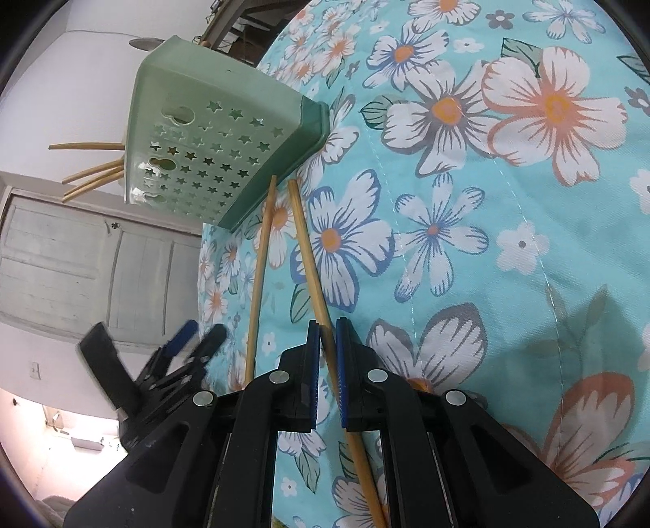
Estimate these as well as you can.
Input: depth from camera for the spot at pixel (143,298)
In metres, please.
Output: That's 1.259 m.
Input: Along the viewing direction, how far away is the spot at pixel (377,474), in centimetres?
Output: Maybe 8.5 cm.
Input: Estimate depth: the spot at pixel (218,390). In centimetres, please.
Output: 24.5 cm from the camera.
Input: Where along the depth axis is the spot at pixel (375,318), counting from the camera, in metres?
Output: The spot at pixel (375,318) sits about 0.104 m away.
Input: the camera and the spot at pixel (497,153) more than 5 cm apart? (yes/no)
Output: yes
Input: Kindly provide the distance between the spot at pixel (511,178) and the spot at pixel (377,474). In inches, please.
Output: It comes to 5.3 in.
